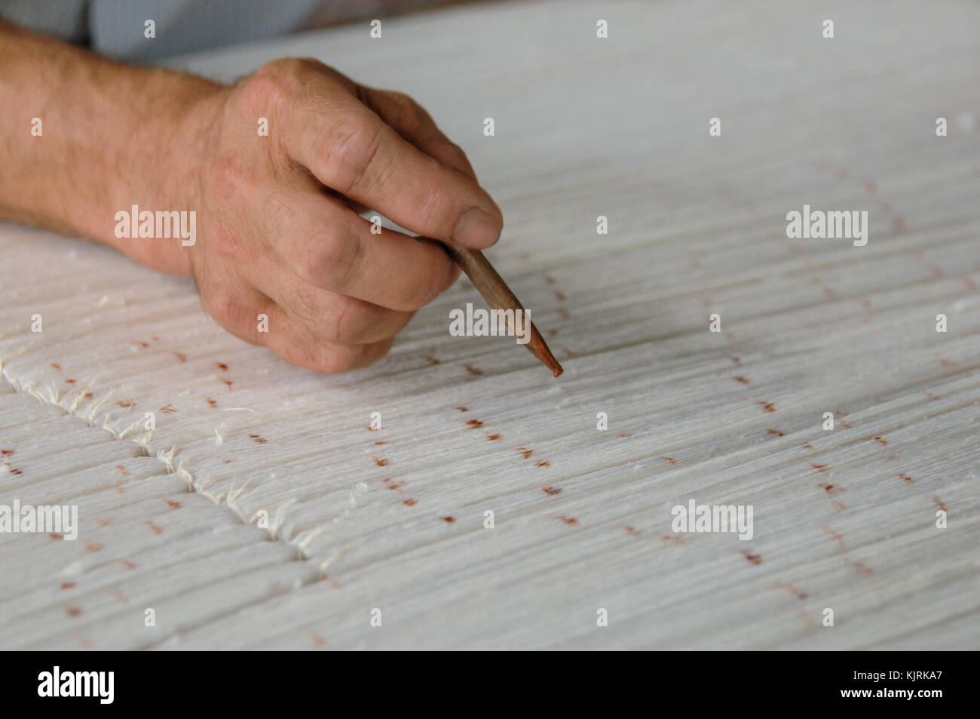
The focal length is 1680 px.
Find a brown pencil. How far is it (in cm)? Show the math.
Location: (500, 297)
Edges: (447, 242), (561, 372)
Apparent span = √((561 − 447)² + (372 − 242)²) = 173 px
True span ≈ 5.2 cm
Depth = focal length × true span ÷ apparent span = 1680 × 5.2 ÷ 173 = 50.5 cm
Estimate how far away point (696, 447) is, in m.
0.499
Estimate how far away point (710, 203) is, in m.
0.666
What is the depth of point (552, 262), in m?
0.619
